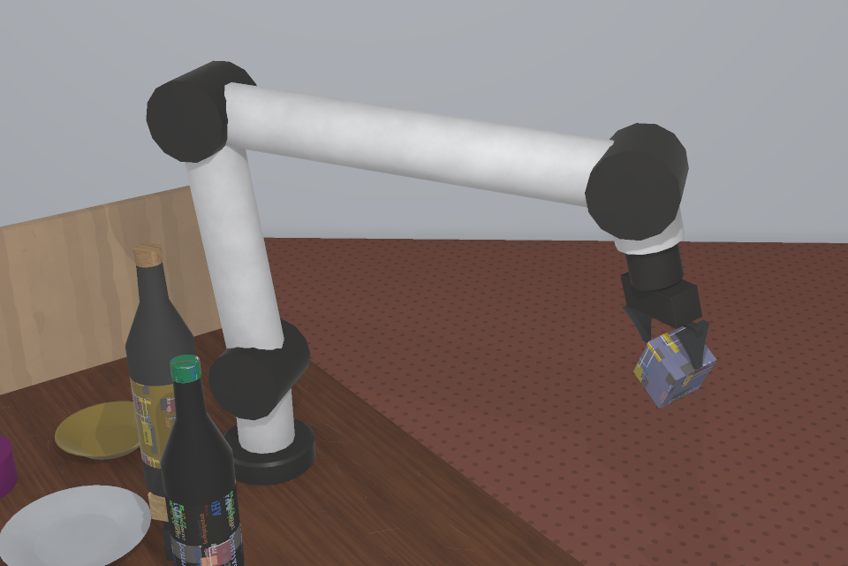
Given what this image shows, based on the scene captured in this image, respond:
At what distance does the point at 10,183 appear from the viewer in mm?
3956

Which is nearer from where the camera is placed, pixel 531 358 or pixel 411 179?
pixel 531 358

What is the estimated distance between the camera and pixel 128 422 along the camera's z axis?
1537 millimetres

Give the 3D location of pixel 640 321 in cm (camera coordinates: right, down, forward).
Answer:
(25.4, 4.5, 124.2)

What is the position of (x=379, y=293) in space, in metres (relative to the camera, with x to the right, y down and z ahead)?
(-0.147, 0.034, 3.504)

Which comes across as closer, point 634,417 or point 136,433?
point 136,433

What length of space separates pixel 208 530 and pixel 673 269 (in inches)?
22.44

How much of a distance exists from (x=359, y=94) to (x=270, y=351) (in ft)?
8.173

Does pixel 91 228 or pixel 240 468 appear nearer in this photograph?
pixel 240 468

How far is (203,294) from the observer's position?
6.221ft

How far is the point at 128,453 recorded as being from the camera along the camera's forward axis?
146.9 cm

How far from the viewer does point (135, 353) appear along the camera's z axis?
1.173 m

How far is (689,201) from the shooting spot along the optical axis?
3.805 metres

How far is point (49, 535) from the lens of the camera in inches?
51.33

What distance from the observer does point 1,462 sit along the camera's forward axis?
4.503 ft

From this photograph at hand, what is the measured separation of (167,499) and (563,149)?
55.9 cm

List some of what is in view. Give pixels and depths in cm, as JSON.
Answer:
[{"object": "plate", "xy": [100, 431], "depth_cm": 152.1}]

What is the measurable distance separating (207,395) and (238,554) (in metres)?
0.484
